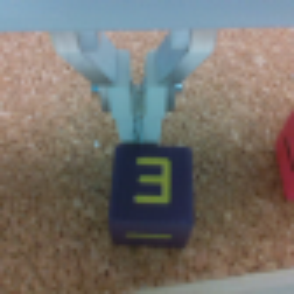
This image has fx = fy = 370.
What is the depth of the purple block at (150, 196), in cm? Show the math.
True size ≈ 3.1 cm
Opposite edges: (113, 196), (190, 196)
Size in the image = 190 - 113 = 77 px
Depth = focal length × true size / size in the image = 370 × 3.1 / 77 = 14.9 cm
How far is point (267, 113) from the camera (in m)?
0.21
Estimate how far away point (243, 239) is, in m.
0.17
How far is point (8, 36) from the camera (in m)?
0.24
